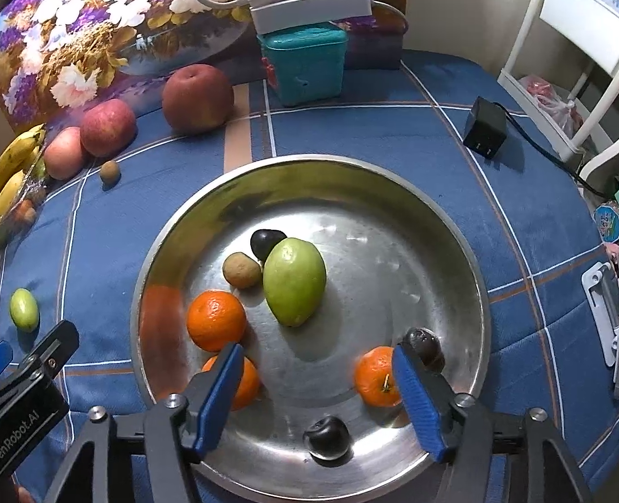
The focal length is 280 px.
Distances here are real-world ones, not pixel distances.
the point at <193, 57> → the point at <394, 332> length ... 36.0 cm
farther one between the point at <394, 332> and the point at <264, 227> ... the point at <264, 227>
more remote of the point at <425, 186> and the point at <125, 93> ... the point at <125, 93>
range to the point at <468, 265> ... 15.8 cm
line length the point at <294, 190> to the point at <468, 265> ... 13.4 cm
camera-to-point at <294, 190> distance ... 20.3 cm
d(the point at <125, 93>, the point at <264, 227>) ... 28.5 cm
the point at <193, 57> distance from lens ... 25.0 cm
